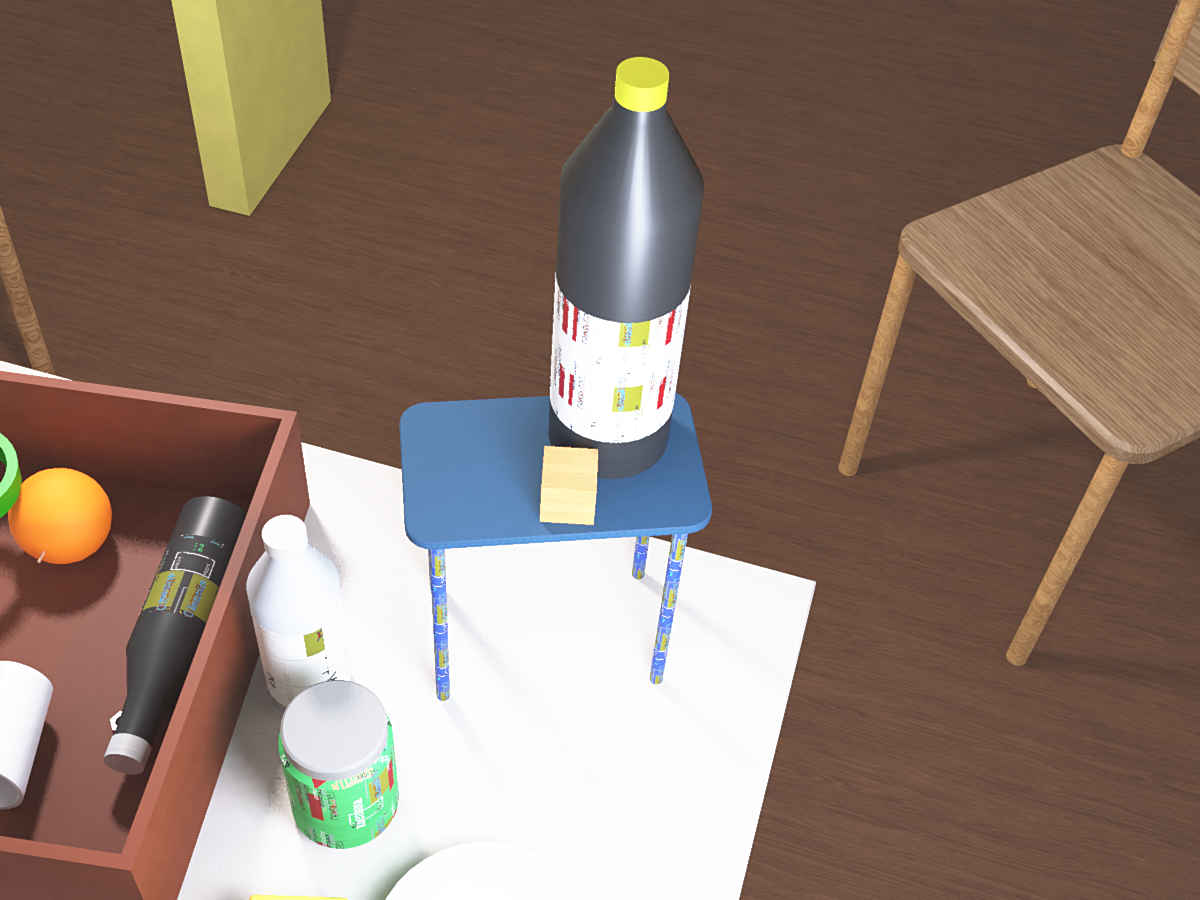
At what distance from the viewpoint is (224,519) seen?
1198mm

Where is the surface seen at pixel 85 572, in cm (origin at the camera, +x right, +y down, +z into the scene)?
(-42.9, 10.2, 122.3)

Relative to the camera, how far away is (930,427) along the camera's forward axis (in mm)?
2275

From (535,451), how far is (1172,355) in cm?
101.2

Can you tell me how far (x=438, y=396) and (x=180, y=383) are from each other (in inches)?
15.48

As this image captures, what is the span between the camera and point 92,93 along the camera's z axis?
8.833ft

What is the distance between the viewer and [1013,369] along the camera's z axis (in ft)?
7.769

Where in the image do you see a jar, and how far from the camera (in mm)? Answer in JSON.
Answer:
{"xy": [339, 764], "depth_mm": 997}

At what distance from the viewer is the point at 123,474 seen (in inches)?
50.24

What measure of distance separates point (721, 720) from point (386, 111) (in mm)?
1820

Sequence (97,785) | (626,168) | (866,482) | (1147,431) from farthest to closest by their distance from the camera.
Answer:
(866,482) → (1147,431) → (97,785) → (626,168)

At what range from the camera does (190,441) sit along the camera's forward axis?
1229mm

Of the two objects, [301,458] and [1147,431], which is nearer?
[301,458]

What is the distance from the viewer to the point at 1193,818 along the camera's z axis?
1864 millimetres

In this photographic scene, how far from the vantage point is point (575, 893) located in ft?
3.398

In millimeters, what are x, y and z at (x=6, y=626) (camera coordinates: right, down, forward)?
(-479, 142, 1185)

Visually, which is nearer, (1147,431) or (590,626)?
(590,626)

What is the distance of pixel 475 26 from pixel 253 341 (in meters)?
0.940
